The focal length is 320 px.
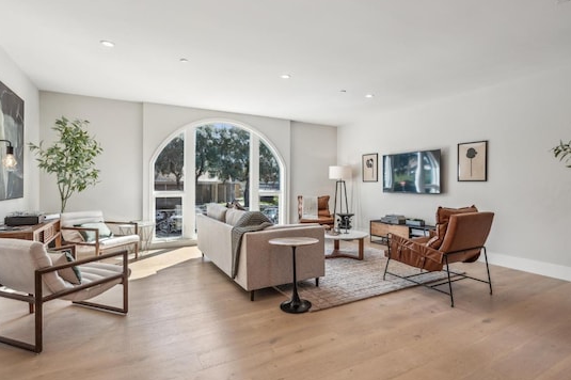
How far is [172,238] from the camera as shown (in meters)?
6.13

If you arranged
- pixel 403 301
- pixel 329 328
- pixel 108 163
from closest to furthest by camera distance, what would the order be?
pixel 329 328
pixel 403 301
pixel 108 163

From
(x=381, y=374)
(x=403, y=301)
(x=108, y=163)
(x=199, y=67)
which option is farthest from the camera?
(x=108, y=163)

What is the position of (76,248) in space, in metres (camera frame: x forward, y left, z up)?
(4.40, 2.79, -0.78)

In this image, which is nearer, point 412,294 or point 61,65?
point 412,294

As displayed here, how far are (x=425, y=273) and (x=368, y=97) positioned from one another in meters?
2.94

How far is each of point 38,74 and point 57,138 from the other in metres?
1.18

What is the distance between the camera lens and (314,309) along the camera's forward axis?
3.00 metres

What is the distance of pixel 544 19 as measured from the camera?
2.64 meters

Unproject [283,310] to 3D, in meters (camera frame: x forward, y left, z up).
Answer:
(2.99, 0.01, -1.13)

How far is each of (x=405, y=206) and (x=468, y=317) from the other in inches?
131

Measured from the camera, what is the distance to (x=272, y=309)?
3039 millimetres

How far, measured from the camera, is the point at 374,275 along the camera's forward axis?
3.96 meters

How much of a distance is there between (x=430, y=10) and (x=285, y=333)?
292 cm

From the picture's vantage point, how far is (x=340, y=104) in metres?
5.64

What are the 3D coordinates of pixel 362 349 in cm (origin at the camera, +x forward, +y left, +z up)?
(228, -56, -116)

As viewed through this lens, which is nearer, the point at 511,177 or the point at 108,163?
the point at 511,177

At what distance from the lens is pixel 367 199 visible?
690 centimetres

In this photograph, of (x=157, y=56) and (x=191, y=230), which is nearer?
(x=157, y=56)

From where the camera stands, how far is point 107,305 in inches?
125

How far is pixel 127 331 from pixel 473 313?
120 inches

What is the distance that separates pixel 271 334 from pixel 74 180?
4095 mm

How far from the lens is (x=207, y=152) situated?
6.41 m
